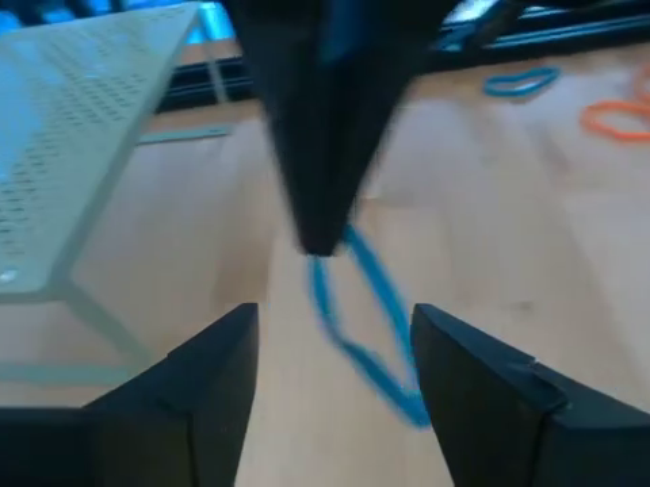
Depth check: which is nearer the camera, the wooden bench at pixel 493,232 or the spot at 553,313?
spot at 553,313
How far is the spot at 270,114 from where the picture was taken? Give it in cm.
10.0
Where along the depth axis is the spot at 366,29, counting from the camera? Give it in cm.
9.4
Does the spot at 275,35 appear deeper in the image than the spot at 425,163?
no
